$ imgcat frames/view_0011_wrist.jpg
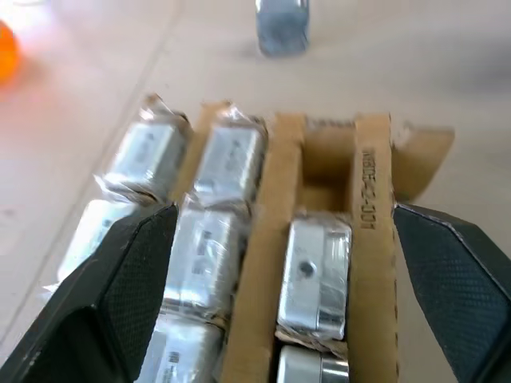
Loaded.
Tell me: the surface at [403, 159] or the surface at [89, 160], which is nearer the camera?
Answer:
the surface at [403, 159]
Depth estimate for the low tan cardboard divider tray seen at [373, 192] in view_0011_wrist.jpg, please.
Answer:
about 14.4 cm
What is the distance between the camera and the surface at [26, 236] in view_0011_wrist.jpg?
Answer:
about 18.6 cm
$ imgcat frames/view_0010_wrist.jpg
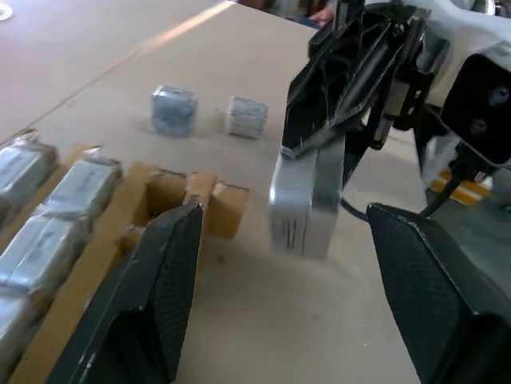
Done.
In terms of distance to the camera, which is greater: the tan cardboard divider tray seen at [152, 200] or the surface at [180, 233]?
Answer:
the tan cardboard divider tray seen at [152, 200]
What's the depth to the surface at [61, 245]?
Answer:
about 16.0 cm
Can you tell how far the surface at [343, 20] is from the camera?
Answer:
about 12.6 cm
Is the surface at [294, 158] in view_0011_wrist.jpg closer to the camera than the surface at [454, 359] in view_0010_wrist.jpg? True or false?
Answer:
false
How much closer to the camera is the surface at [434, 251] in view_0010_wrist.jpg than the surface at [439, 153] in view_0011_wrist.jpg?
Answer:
7.8 cm
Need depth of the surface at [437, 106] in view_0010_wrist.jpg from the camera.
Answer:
about 14.8 cm
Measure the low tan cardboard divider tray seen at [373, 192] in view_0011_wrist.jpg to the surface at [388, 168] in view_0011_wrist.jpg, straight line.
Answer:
about 1.5 cm
